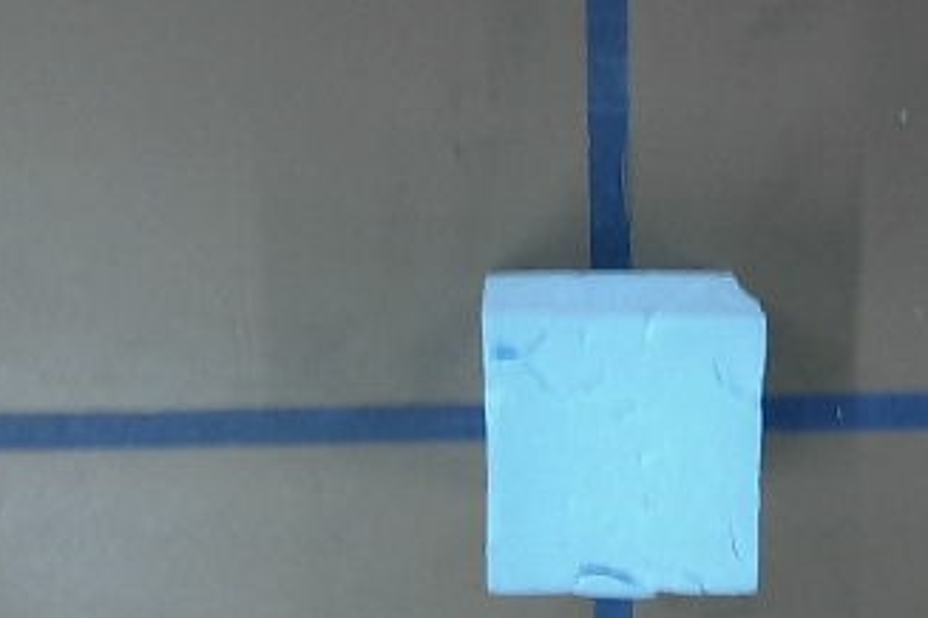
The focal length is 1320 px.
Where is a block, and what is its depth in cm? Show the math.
Position in the image: (622, 375)
Endpoints: (486, 435), (759, 435)
Apparent size = 759 - 486 = 273 px
Actual size ≈ 5.7 cm
Depth = focal length × actual size / apparent size = 1320 × 5.7 / 273 = 27.6 cm
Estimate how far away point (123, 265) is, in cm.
32.4
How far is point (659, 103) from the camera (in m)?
0.315
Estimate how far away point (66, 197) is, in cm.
32.0
